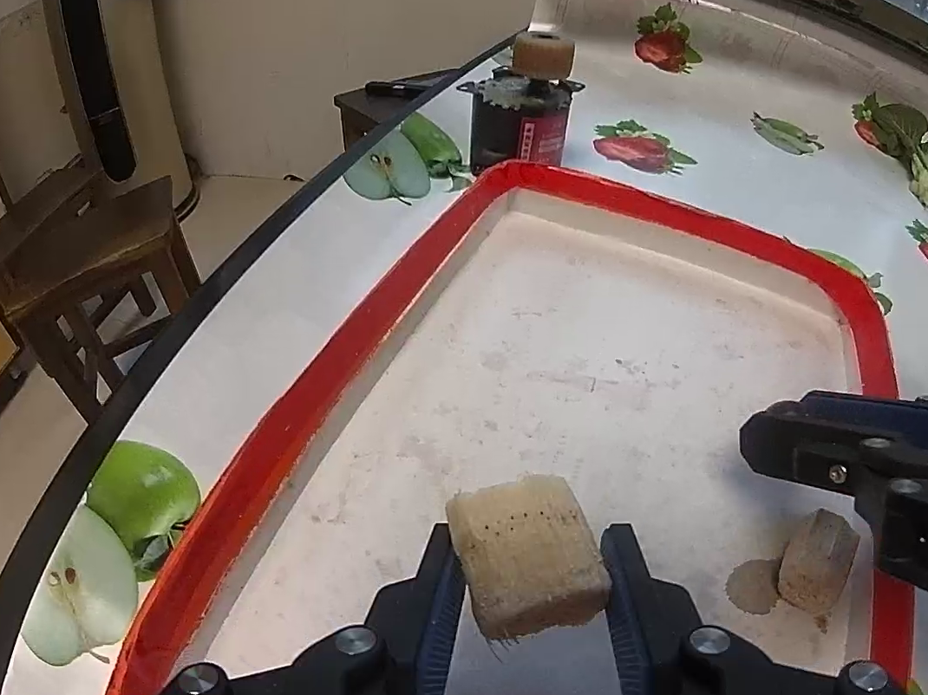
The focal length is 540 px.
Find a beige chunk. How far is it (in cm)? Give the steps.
Location: (526, 548)
Opposite edges: (466, 574), (593, 539)
Apparent size = √((593 - 466)² + (574 - 539)²) = 132 px
Actual size ≈ 2.8 cm
Depth = focal length × actual size / apparent size = 540 × 2.8 / 132 = 11.5 cm
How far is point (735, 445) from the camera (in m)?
0.194
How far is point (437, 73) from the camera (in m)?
1.264
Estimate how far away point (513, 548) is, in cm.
10.7
